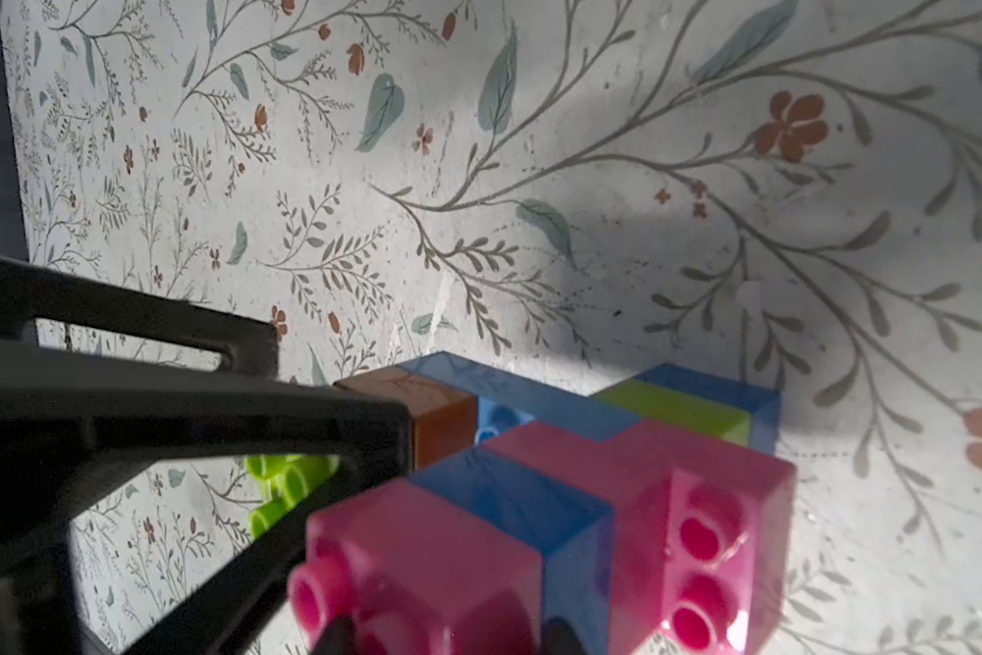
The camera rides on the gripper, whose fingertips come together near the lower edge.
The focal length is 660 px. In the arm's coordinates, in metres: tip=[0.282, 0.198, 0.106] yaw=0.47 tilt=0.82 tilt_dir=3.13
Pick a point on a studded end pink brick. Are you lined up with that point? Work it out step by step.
Studded end pink brick: at (420, 556)
Spot straight below the gripper: (463, 652)
Gap right in the image ≈ -0.004 m
Gap up in the image ≈ 0.014 m
Image right, in the arm's axes = (cos(yaw), sin(yaw)) = (cos(0.47), sin(0.47)) = (0.892, 0.453)
Image up, in the arm's axes = (-sin(yaw), cos(yaw)) = (-0.453, 0.892)
Move = gap right × image right + gap up × image up = -0.004 × (0.892, 0.453) + 0.014 × (-0.453, 0.892) = (-0.010, 0.011) m
New position = tip + move = (0.282, 0.198) + (-0.010, 0.011) = (0.272, 0.209) m
Distance to move = √((-0.010)² + 0.011²) = 0.015 m
Lined up (within 0.02 m)? 0.015 < 0.02, so yes
